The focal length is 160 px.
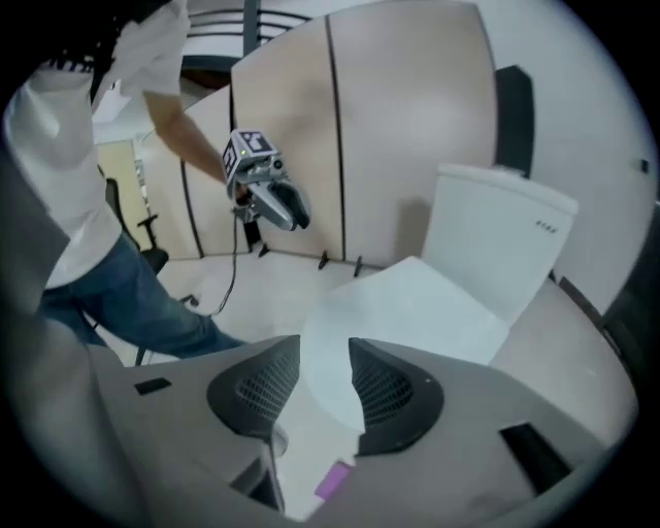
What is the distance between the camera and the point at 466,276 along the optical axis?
13.10 inches

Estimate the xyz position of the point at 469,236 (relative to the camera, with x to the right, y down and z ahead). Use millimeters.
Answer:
(364, -64, 306)

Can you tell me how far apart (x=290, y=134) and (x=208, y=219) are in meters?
1.25

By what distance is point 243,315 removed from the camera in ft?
2.88

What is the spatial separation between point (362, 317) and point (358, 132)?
944mm

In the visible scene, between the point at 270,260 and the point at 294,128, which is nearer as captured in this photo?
the point at 294,128

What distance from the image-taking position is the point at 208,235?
60.04 inches

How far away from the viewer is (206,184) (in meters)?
1.27

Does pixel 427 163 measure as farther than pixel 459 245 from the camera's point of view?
Yes

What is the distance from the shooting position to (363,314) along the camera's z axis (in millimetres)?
349

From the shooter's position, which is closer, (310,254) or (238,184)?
(238,184)

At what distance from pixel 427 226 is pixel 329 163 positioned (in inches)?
28.50

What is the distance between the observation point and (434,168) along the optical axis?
65.9cm

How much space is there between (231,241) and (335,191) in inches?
49.48

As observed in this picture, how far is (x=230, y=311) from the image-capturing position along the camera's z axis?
90.5cm

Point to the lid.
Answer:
[403,308]

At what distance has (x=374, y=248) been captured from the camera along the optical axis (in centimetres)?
107.9

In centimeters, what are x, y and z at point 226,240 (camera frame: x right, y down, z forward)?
(-108.8, -23.5, 154.7)
